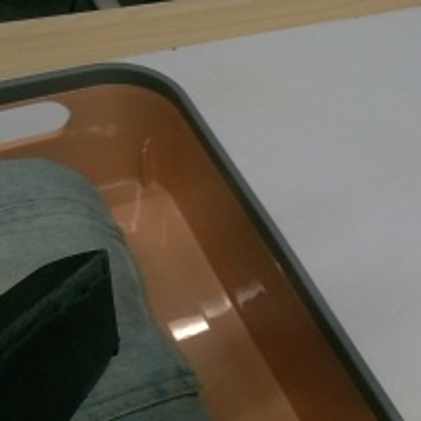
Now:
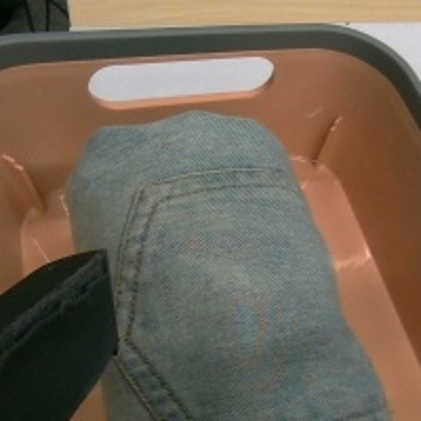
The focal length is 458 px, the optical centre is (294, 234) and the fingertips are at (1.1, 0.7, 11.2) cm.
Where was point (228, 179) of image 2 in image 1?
[6, 215]
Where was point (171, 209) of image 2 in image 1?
out of view
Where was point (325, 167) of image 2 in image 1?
[156, 184]
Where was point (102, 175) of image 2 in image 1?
out of view
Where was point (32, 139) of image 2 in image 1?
out of view
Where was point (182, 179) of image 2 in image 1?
out of view
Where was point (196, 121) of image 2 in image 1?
out of view
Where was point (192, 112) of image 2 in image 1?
out of view
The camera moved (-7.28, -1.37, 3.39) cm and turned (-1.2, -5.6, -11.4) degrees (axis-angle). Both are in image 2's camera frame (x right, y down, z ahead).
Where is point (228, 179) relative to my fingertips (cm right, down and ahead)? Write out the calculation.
In image 1: (6, 215)
Lens distortion: small
Corrected for the turn = (6, 215) rotated by (1.2, 5.6, 11.4) degrees = (74, 157)
Parallax in x = 74 - 228 = -154 px
Pixels from centre = 74 - 294 = -220 px
Depth = (focal length * move right - pixels from centre * move ahead) / parallax = (458 * (-7.28) - (-220) * 3.39) / (-154) = (-3334.24 - (-745.8)) / (-154) = -2588.44 / (-154) = 16.8 cm
Right of the camera = (x - centre x) * depth / focal length = (228 - 294) * 16.8 / 458 = -2.4 cm
Down from the camera = (y - centre y) * depth / focal length = (179 - 234) * 16.8 / 458 = -2.0 cm
Offset = (right, down, depth) - fingertips = (-2.4, -2.0, 16.8) - (1.1, 0.7, 11.2) = (-3.5, -2.7, 5.6) cm
Between the fingers? no
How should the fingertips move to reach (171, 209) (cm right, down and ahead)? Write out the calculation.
In image 1: out of view, so can't triangulate
Estimated depth ≈ 15.5 cm
Right of the camera = (x - centre x) * depth / focal length = (171 - 294) * 15.5 / 458 = -4.2 cm
Down from the camera = (y - centre y) * depth / focal length = (209 - 234) * 15.5 / 458 = -0.8 cm
Offset = (right, down, depth) - fingertips = (-4.2, -0.8, 15.5) - (1.1, 0.7, 11.2) = (-5.3, -1.5, 4.3) cm
Between the fingers? no
